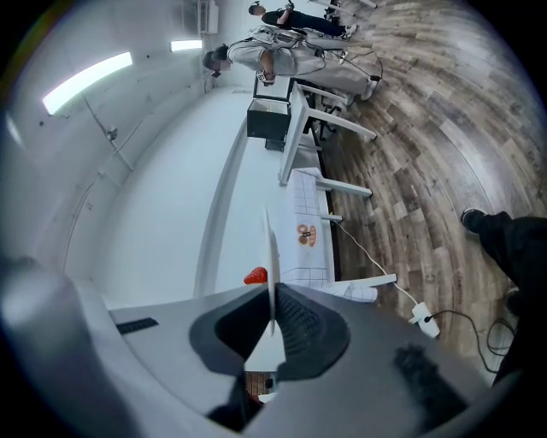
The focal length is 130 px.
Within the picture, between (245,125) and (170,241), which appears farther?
(245,125)

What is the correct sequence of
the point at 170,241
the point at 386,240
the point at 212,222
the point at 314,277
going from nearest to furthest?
the point at 314,277 < the point at 386,240 < the point at 170,241 < the point at 212,222

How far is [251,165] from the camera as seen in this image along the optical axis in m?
1.674

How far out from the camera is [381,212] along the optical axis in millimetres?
845

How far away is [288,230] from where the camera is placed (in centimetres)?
79.0

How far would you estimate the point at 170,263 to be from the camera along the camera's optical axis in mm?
936

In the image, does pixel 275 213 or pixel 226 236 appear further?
pixel 275 213

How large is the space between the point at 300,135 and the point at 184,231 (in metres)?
1.359

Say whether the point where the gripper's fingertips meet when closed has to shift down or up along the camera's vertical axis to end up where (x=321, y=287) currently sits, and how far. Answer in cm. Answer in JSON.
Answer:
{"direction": "down", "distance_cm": 25.3}

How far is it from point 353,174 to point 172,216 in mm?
1938

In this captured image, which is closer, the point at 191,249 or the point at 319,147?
the point at 191,249

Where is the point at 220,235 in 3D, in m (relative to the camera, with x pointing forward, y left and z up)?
(1.233, 0.551, -0.152)

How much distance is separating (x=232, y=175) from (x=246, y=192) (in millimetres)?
342

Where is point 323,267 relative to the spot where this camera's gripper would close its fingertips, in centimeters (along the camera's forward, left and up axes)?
(46.7, -23.8, -17.0)

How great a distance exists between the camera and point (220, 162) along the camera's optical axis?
145.5 centimetres

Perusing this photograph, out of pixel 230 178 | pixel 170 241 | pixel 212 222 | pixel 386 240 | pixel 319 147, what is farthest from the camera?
pixel 319 147

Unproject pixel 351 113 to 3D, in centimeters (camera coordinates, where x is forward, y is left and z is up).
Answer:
(115.5, -92.9, 129.8)

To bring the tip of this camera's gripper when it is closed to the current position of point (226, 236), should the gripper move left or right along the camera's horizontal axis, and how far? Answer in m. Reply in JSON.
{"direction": "left", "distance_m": 0.473}

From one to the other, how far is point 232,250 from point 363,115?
194.7 centimetres

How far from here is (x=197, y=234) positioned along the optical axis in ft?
3.514

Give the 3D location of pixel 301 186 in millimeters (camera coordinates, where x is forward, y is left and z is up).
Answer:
(781, -165, 210)

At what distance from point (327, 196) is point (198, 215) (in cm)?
158.8

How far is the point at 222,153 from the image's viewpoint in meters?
1.532

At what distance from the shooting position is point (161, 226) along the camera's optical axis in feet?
3.450

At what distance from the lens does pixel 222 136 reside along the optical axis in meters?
1.695

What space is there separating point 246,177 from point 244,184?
0.382 ft

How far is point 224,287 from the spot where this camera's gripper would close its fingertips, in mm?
1177
